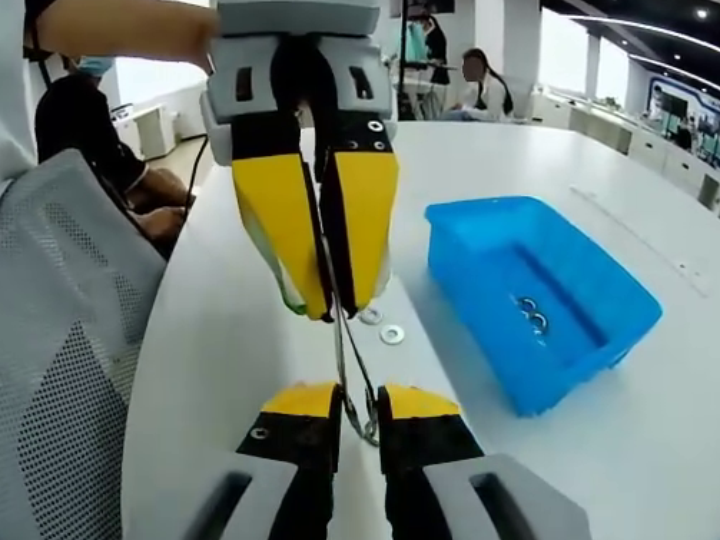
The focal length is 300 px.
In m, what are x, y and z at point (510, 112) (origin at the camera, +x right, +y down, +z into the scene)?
(1.125, -1.156, 1.832)

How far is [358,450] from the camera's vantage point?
0.447ft

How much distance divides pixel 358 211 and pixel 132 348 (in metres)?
0.238

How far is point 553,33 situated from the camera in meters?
2.940

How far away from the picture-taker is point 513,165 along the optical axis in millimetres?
462

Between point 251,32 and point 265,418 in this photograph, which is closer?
point 265,418

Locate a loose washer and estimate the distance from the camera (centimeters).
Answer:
[392,333], 19.9 centimeters

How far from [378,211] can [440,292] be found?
0.155 m

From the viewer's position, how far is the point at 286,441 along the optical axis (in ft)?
0.227

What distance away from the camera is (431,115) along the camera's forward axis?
2.094m

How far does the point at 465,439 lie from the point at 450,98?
2502 millimetres

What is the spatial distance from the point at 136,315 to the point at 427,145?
1.763 feet

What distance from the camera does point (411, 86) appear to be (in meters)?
1.908

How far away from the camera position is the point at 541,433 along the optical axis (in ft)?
0.432

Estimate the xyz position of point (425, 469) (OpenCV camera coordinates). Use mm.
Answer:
(15, 46, 58)

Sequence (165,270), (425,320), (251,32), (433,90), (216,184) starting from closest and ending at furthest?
(251,32)
(425,320)
(165,270)
(216,184)
(433,90)

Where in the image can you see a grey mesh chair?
[33,387]

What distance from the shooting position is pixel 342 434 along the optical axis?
144mm

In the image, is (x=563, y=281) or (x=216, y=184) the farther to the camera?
(x=216, y=184)
